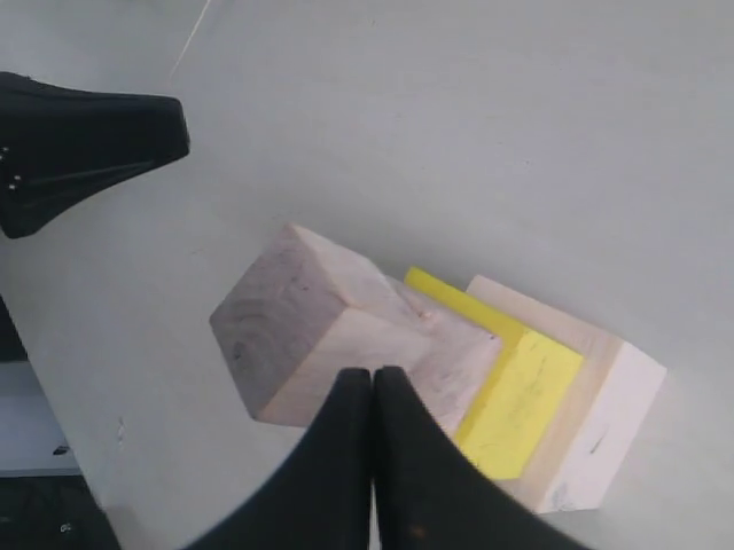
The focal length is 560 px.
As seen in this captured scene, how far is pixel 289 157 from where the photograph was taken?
0.565m

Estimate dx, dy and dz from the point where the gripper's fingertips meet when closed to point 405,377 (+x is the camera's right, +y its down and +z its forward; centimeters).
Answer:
(0.6, -1.0, -1.0)

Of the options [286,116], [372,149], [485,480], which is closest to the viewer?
[485,480]

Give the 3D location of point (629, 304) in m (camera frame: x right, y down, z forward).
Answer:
(0.147, 0.028, 0.318)

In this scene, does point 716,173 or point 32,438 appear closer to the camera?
point 716,173

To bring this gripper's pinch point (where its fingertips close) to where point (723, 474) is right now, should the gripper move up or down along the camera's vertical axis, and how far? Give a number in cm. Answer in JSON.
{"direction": "down", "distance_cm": 7.0}

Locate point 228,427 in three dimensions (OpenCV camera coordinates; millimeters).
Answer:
(-120, 153, 498)

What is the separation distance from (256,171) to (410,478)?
54.4 cm

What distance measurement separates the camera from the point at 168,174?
0.712m

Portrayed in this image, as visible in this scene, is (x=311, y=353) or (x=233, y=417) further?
(x=233, y=417)

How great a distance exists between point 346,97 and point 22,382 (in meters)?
1.267

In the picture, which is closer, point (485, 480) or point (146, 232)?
point (485, 480)

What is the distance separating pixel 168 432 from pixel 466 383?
0.438 meters

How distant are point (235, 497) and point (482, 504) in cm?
44.8

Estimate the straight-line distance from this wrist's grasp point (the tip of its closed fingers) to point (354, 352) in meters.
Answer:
0.036

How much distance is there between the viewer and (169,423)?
554 millimetres

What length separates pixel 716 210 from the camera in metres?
0.304

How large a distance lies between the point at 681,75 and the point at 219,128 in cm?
48.9

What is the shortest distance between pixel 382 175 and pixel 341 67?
15.0 centimetres

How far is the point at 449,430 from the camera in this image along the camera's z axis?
20.3 cm

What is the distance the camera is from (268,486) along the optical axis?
0.075 m

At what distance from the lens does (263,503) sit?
0.230 feet

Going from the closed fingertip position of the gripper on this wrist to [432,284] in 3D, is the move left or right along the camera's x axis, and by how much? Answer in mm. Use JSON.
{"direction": "right", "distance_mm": 26}

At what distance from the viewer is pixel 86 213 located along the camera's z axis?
0.836 meters

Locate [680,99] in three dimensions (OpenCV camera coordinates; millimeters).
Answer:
(185, -91, 335)

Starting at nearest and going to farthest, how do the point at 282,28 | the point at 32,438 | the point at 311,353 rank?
the point at 311,353 → the point at 282,28 → the point at 32,438

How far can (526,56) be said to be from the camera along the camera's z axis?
0.418 m
